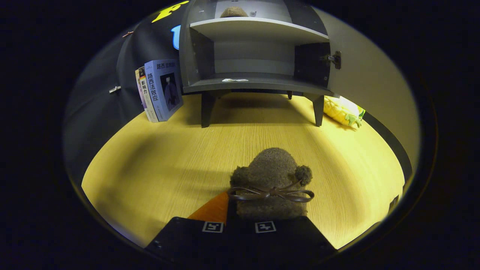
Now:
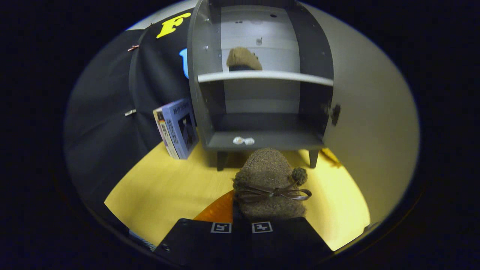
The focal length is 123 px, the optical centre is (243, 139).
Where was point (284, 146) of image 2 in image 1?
[286, 85]
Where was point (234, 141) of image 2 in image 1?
[224, 80]
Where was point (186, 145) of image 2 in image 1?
[167, 105]
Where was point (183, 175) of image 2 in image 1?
[160, 136]
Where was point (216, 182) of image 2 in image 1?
[199, 140]
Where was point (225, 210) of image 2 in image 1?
on the gripper
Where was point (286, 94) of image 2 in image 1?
[280, 55]
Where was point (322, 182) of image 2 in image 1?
[333, 140]
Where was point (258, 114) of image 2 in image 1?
[250, 73]
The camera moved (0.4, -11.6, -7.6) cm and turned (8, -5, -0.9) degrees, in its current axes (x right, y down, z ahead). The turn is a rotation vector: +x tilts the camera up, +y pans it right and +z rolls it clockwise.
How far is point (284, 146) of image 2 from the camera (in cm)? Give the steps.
Match in image 1: (286, 85)
Lens distortion: too large to triangulate
Estimated depth ≈ 30.5 cm
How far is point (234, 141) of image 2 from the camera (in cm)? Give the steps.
Match in image 1: (224, 80)
Lens distortion: too large to triangulate
Estimated depth ≈ 33.6 cm
